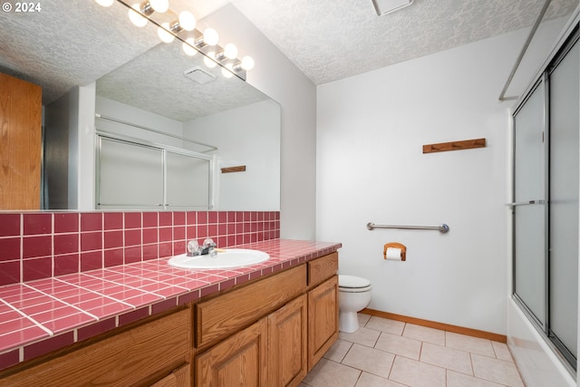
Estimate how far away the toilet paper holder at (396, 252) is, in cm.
226.4
